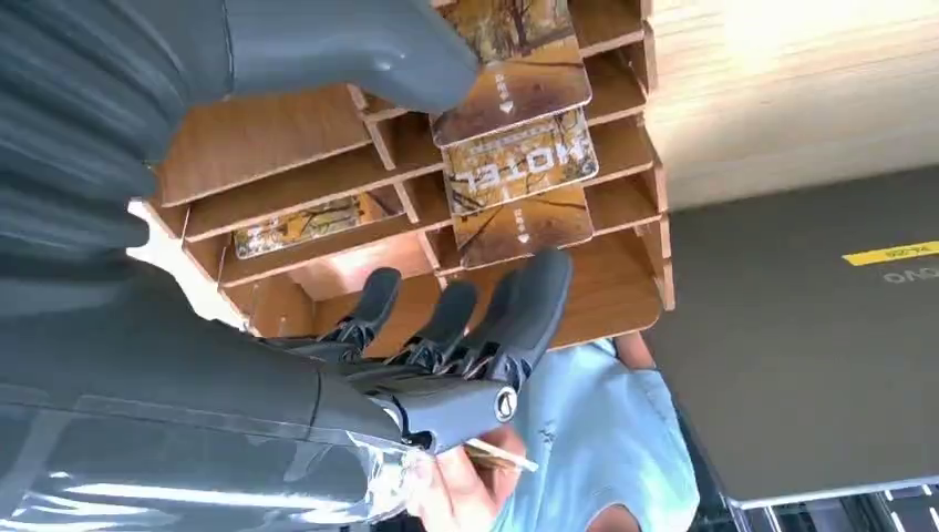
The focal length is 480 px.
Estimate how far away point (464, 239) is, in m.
0.200
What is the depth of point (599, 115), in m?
0.176
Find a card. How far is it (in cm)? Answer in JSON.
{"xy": [536, 157], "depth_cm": 17.9}
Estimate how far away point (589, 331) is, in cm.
24.5
